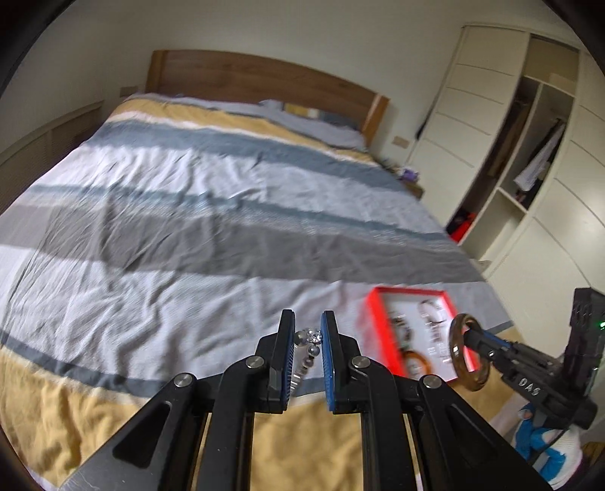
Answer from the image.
Estimate the distance between the camera and the wooden headboard at (265,85). Report lengths in inches. Round it. It may not be in the frame, in which case answer "NOT_FOUND".

51 in

point (271,132) further from lens than point (372,372)
True or false?

true

